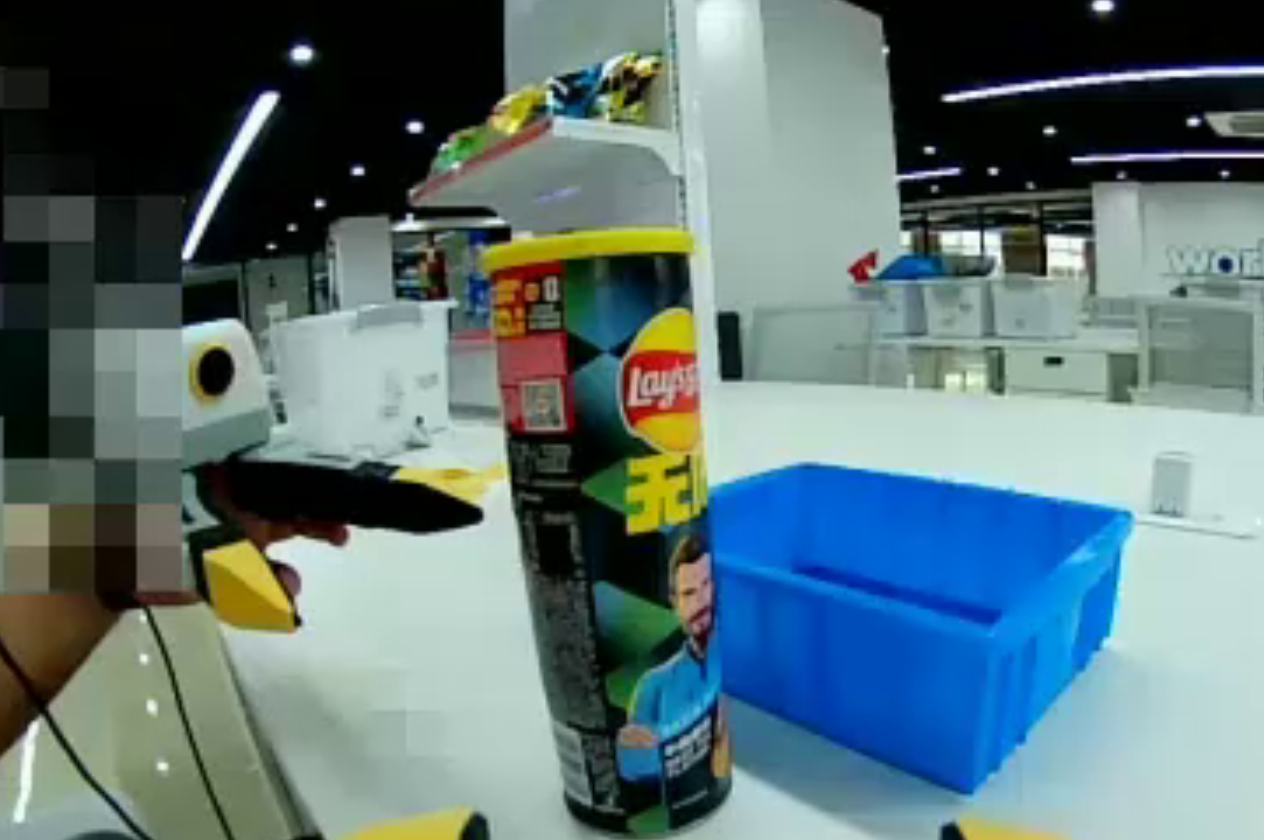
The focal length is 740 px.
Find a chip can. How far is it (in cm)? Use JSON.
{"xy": [589, 309], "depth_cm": 20.6}
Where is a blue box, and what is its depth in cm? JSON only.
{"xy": [908, 617], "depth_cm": 25.1}
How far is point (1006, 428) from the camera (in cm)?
93.6
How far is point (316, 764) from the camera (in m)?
0.286
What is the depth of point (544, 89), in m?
1.266
